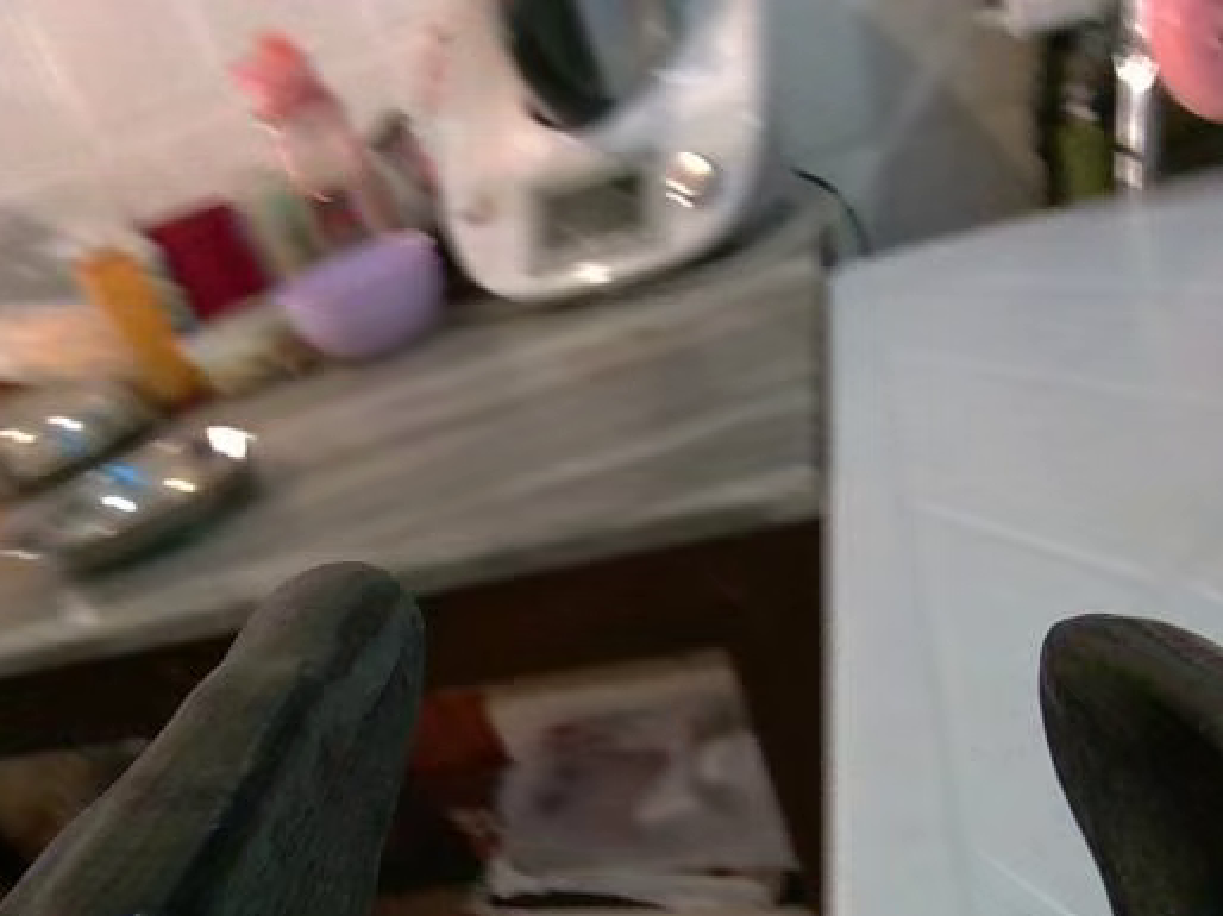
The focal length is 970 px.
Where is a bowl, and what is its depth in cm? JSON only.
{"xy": [367, 298], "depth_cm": 80.3}
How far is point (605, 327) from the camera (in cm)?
71.7
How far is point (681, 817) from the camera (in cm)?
89.2
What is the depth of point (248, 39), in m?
0.960
